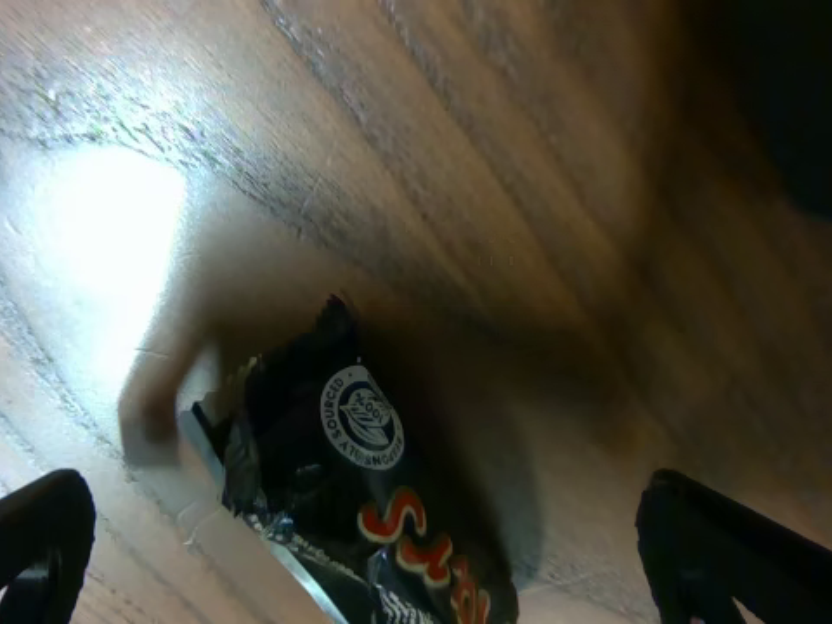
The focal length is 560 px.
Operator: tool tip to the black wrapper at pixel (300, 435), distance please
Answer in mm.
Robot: 26 millimetres
